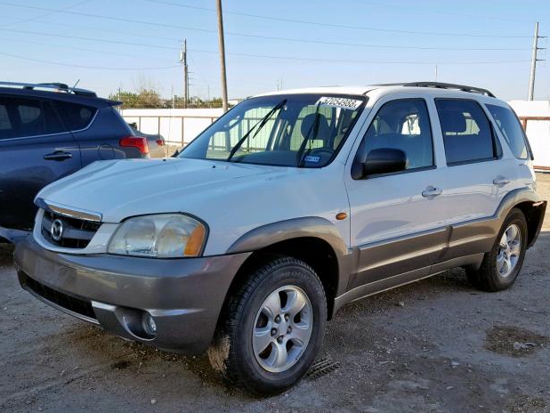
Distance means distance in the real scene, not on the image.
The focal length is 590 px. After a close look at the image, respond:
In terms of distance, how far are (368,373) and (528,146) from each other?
3.23m

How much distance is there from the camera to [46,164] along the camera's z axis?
18.3 feet

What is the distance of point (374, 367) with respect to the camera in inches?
147

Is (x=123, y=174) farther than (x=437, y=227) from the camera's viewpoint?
No

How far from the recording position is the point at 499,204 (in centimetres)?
508

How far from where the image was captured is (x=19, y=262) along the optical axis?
3.58 m

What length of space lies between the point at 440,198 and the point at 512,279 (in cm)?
179

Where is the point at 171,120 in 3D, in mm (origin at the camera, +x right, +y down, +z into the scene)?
(-5526, -4577, 31286)

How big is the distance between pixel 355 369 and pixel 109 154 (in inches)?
141

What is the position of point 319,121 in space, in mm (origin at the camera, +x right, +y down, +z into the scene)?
(301, -581, 4015)

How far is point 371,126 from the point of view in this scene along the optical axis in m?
3.98

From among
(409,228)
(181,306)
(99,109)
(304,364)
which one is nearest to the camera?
(181,306)

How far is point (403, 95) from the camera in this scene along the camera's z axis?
434cm

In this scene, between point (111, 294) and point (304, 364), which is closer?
point (111, 294)

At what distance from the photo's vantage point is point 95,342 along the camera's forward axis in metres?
3.99

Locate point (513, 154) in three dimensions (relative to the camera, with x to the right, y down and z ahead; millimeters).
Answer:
(2169, -473, 5343)

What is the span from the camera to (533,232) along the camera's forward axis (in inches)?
233

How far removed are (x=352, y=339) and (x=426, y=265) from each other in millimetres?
835

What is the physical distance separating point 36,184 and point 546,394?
453 centimetres

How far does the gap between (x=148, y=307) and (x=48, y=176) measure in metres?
3.19

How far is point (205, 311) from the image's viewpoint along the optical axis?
2.93 m

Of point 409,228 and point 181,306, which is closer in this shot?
point 181,306

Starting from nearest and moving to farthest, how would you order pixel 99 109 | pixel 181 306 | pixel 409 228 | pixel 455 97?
1. pixel 181 306
2. pixel 409 228
3. pixel 455 97
4. pixel 99 109
